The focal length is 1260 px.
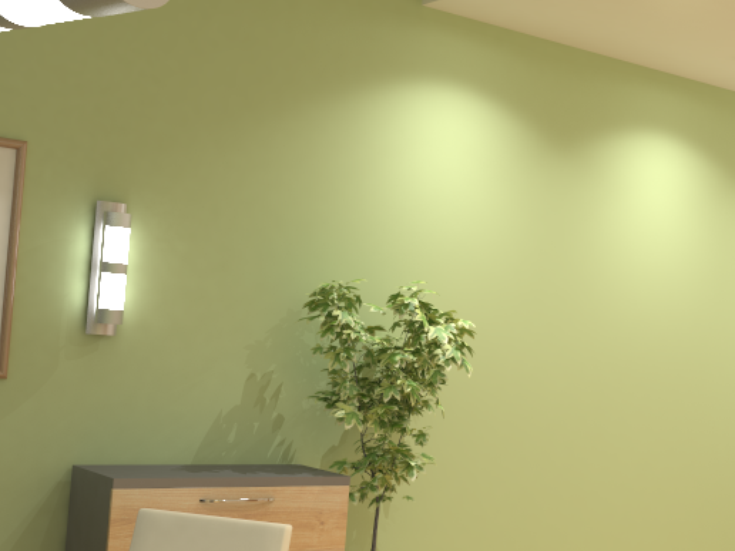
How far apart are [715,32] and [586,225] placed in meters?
1.33

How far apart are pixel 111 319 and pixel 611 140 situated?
10.6ft

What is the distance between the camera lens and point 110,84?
5.69 meters

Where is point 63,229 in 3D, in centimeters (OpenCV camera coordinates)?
(-129, -19, 558)

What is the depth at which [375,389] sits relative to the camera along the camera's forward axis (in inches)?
245

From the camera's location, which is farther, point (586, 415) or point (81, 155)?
point (586, 415)

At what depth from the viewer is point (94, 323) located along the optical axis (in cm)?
562

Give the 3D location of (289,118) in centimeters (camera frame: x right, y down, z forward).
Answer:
(-37, -75, 617)

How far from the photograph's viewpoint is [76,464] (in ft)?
18.4

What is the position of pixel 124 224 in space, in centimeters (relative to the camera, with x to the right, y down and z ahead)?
(-104, -22, 558)

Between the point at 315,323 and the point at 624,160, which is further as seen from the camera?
the point at 624,160

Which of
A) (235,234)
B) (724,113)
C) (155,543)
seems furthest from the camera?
(724,113)

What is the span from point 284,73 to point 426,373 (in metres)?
1.59

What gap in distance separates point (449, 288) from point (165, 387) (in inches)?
64.9

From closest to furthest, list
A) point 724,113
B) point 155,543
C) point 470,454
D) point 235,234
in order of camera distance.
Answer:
point 155,543, point 235,234, point 470,454, point 724,113

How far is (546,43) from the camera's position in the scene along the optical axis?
7.04 metres

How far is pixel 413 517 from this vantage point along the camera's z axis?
656 cm

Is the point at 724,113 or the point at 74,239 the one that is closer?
the point at 74,239

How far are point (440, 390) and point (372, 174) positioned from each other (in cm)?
117

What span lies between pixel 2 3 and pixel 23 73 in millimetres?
2738

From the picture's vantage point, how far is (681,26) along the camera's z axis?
6487 millimetres

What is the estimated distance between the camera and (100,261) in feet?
18.2

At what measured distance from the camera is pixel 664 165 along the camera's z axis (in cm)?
756
